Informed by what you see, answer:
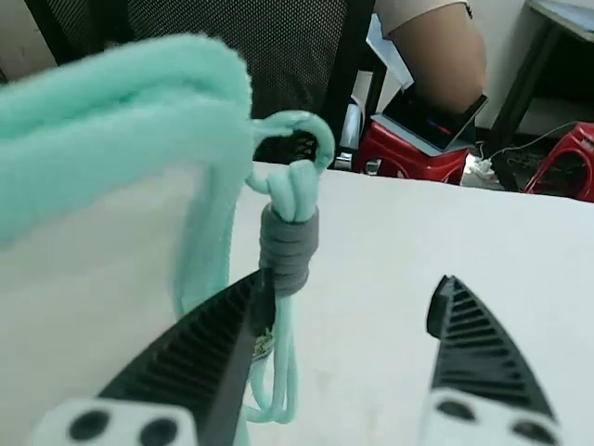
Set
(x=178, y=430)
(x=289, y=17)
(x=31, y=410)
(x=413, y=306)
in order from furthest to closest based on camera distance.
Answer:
(x=289, y=17)
(x=413, y=306)
(x=31, y=410)
(x=178, y=430)

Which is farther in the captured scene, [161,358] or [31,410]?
[31,410]

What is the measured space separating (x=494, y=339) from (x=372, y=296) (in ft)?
0.692

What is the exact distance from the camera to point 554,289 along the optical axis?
34.9 cm

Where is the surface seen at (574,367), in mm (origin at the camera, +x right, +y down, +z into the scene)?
(189, 101, 295)

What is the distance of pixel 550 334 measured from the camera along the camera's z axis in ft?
1.020

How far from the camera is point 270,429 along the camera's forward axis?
229 mm

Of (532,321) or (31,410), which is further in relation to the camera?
(532,321)

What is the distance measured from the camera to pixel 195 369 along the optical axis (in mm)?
91

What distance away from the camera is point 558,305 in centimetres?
33.6

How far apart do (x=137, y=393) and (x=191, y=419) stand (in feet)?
0.048

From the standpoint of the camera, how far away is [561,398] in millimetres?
275

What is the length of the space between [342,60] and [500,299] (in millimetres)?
337

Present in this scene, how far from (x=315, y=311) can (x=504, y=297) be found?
0.509ft

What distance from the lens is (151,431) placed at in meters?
0.073

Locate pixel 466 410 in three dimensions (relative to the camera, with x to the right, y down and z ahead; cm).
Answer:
(3.1, 3.6, 8.1)

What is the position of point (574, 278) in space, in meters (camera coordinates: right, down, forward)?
(0.235, 0.048, 0.366)

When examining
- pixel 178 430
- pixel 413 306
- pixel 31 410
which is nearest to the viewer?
pixel 178 430

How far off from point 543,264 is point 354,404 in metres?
0.230

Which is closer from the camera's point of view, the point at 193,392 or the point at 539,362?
the point at 193,392

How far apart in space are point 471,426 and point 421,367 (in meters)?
0.208

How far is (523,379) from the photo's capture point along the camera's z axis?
8.7 centimetres

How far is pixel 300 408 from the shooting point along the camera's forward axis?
0.787 ft
